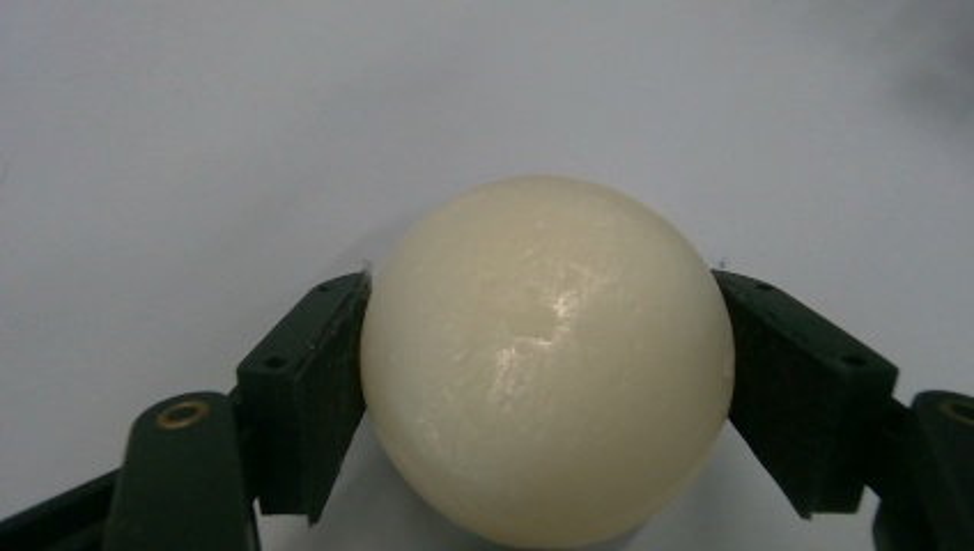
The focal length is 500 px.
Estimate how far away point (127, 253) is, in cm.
12.4
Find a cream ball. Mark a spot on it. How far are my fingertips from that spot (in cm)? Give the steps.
Where the fingertips would meet: at (529, 308), depth ≈ 11.4 cm
Cream ball: at (550, 338), depth ≈ 7.2 cm
Forward = object depth − fingertip depth = 7.2 − 11.4 = -4.2 cm
Right of the fingertips ≈ -0.1 cm
Down from the fingertips ≈ 0.2 cm
Distance = √(forward² + right² + down²) = √((-4.2)² + (-0.1)² + 0.2²) = 4.2 cm
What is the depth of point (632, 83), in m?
0.15
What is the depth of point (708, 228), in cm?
13.2
